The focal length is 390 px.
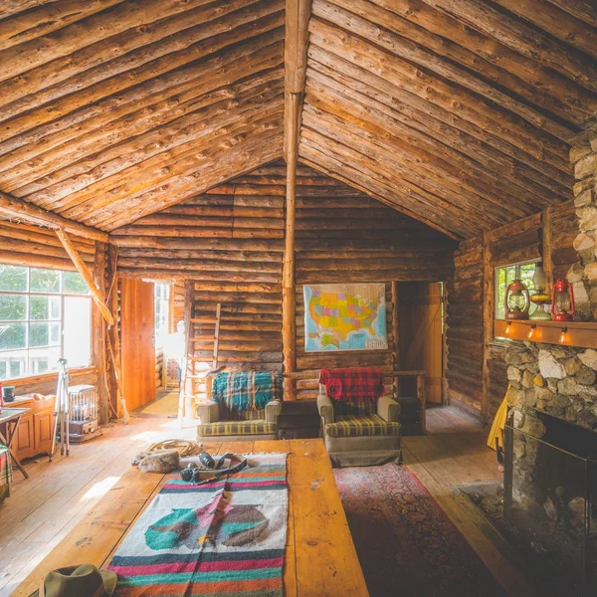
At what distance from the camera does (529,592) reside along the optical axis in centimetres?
270

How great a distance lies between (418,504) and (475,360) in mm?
3567

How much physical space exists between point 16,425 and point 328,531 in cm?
407

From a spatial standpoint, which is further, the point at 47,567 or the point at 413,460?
the point at 413,460

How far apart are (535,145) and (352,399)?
3.64 metres

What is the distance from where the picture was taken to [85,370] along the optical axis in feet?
21.3

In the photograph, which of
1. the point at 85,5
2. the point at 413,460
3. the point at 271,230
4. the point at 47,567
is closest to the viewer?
the point at 47,567

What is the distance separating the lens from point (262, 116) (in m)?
5.35

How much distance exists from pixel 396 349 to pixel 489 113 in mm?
4680

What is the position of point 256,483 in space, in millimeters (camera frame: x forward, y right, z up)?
(2785, -300, -1312)

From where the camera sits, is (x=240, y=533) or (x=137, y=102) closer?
(x=240, y=533)

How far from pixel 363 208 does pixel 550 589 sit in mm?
5881

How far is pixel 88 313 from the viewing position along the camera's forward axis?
22.1 feet

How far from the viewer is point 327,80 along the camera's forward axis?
173 inches

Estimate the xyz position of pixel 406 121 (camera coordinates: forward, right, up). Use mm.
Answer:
(4371, 1204, 1970)

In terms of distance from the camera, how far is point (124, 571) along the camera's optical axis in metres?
1.86

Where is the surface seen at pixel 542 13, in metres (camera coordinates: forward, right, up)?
(2.66, 1.66, 1.94)

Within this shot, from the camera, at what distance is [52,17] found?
2.80 m

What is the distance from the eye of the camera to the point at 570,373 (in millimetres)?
3176

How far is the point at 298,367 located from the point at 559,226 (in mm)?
4602

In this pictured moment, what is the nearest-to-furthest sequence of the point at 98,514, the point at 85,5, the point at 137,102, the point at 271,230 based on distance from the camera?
the point at 98,514, the point at 85,5, the point at 137,102, the point at 271,230

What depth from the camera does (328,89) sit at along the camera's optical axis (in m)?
4.54

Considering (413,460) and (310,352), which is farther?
(310,352)
